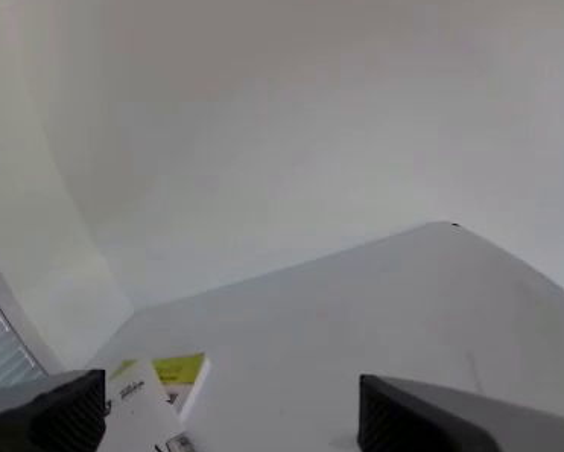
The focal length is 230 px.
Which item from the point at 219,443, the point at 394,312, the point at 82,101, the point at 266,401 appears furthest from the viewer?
the point at 82,101

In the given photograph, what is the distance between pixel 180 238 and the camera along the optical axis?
47.8 cm

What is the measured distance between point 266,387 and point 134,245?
1.484 feet

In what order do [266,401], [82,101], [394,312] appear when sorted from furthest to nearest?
1. [82,101]
2. [394,312]
3. [266,401]

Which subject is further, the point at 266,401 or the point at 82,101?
the point at 82,101

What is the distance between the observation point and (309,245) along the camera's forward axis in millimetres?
479

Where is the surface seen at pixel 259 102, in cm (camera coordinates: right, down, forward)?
(-3.4, -22.9, 41.5)

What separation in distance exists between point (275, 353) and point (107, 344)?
0.451 metres

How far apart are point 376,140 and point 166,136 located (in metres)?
0.404

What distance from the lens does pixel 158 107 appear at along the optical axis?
16.23 inches

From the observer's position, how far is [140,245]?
18.92 inches

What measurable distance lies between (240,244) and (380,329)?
12.33 inches

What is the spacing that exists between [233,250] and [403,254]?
327mm

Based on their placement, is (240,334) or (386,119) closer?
(240,334)

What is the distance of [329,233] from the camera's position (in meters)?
0.472

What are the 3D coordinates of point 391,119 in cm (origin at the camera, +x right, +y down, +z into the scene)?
(20.5, -19.7, 41.8)

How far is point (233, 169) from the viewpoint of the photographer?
44.5 centimetres

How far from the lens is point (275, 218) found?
0.467 m

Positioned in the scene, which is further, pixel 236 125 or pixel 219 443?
pixel 236 125

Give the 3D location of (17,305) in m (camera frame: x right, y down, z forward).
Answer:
(-0.502, 0.134, 0.239)

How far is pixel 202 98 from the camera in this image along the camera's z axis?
41.1cm

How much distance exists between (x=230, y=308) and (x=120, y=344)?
11.19 inches

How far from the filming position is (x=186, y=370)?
26.9cm
